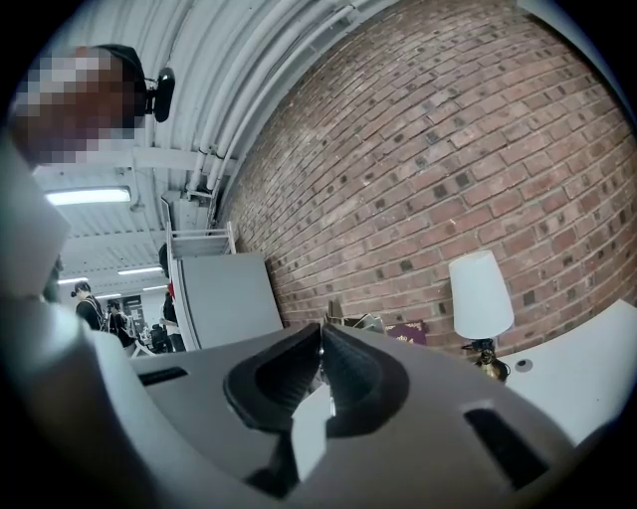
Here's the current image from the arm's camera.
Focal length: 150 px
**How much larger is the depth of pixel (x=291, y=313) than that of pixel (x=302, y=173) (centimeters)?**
That's about 18.5 cm.

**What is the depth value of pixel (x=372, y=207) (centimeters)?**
Depth: 52.6 cm.

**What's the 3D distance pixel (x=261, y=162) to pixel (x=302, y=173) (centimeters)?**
54.9 cm or so.

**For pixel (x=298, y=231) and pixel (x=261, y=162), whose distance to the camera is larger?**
Pixel (x=261, y=162) is the more distant one.

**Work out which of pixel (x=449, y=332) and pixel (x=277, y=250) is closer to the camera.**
pixel (x=449, y=332)

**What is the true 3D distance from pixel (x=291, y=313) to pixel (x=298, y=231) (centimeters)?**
Around 54.3 cm, point to point.

